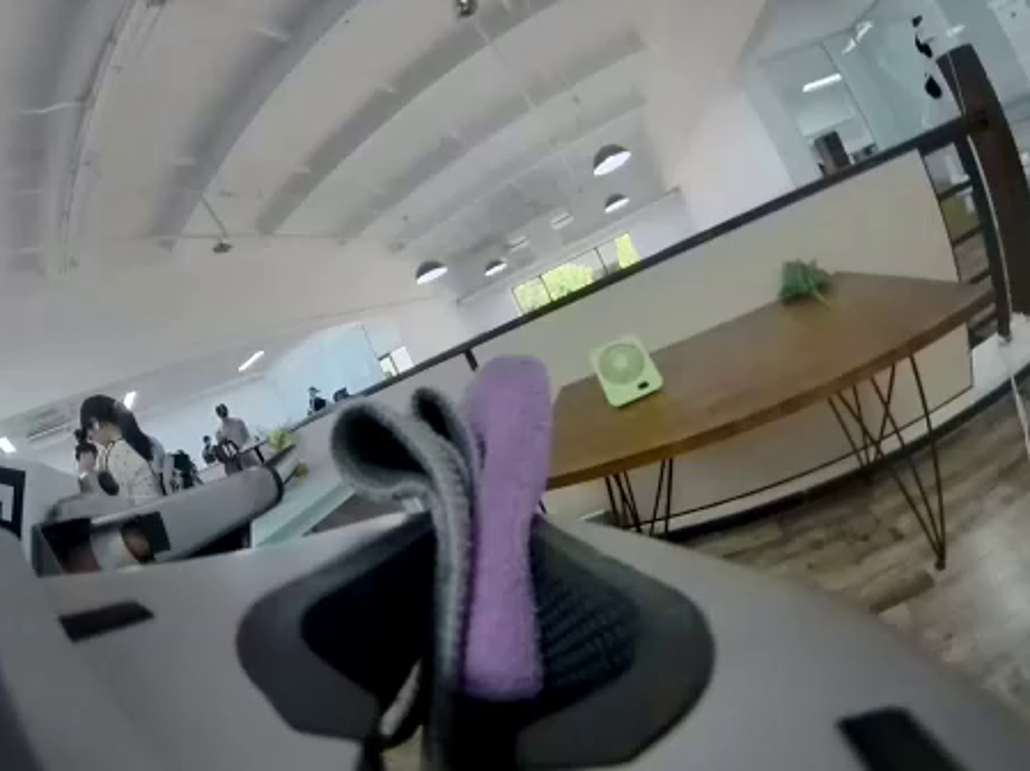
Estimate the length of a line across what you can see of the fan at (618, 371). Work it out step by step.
Real size ≈ 13.4 cm
Edge pixels: (599, 381), (649, 358)
Size in pixels = sqrt((649 - 599)^2 + (381 - 358)^2) = 55 px
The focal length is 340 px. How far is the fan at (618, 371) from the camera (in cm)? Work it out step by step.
Distance = focal length * real size / size in pixels = 340 * 13.4 / 55 = 82.8 cm
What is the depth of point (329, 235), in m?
5.219
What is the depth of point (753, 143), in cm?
285.1
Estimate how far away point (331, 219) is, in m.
4.848
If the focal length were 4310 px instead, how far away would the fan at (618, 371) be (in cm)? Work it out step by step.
Distance = focal length * real size / size in pixels = 4310 * 13.4 / 55 = 1050.1 cm
